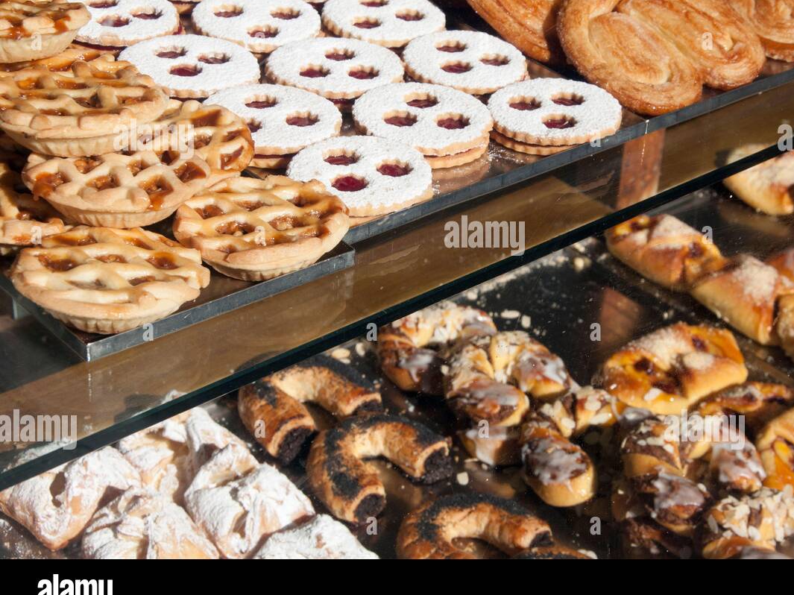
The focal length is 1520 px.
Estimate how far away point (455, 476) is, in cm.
95.3
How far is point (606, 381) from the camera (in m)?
1.036
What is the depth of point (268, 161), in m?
0.871
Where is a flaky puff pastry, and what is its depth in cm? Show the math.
Position in the image: (655, 41)
Endpoints: (558, 21), (762, 62)
Size in the image = sqrt((762 - 558)**2 + (62 - 21)**2) = 208 px
True size ~ 13.3 cm
Distance from the camera = focal length * true size / size in the image = 1520 * 13.3 / 208 = 97.2 cm
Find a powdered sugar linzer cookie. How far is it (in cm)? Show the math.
Position in the image: (365, 173)
Endpoints: (291, 161), (429, 184)
Size in the image = sqrt((429 - 291)**2 + (184 - 161)**2) = 140 px
True size ~ 7.8 cm
Distance from the camera = focal length * true size / size in the image = 1520 * 7.8 / 140 = 84.7 cm
